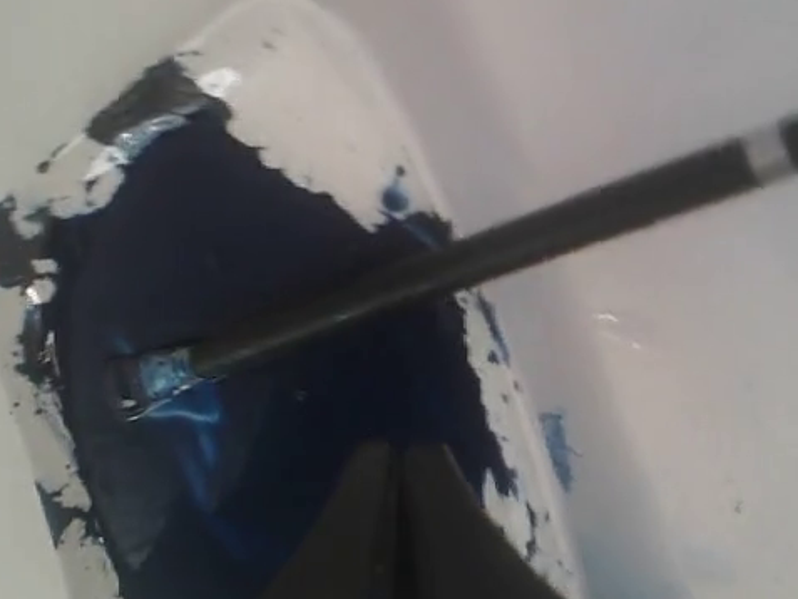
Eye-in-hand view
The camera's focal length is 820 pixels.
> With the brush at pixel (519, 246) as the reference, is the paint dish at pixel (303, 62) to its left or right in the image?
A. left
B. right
A. left
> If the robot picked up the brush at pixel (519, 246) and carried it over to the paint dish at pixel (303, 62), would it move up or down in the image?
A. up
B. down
A. up
